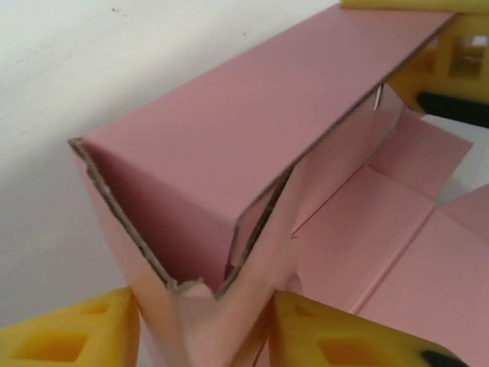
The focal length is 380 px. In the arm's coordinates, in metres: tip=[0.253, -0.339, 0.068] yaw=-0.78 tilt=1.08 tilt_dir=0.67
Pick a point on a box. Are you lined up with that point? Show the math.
Box: at (277, 120)
Spot straight below the gripper: (204, 310)
Gap right in the image ≈ 0.002 m
Gap up in the image ≈ 0.019 m
Image right, in the arm's axes = (cos(yaw), sin(yaw)) = (cos(-0.78), sin(-0.78)) = (0.711, -0.703)
Image up, in the arm's axes = (-sin(yaw), cos(yaw)) = (0.703, 0.711)
Move = gap right * image right + gap up * image up = 0.002 * (0.711, -0.703) + 0.019 * (0.703, 0.711) = (0.015, 0.012) m
New position = tip + move = (0.253, -0.339) + (0.015, 0.012) = (0.268, -0.327) m
Length of the move = sqrt(0.015^2 + 0.012^2) = 0.019 m
Lined up (within 0.02 m)? 0.019 < 0.02, so yes
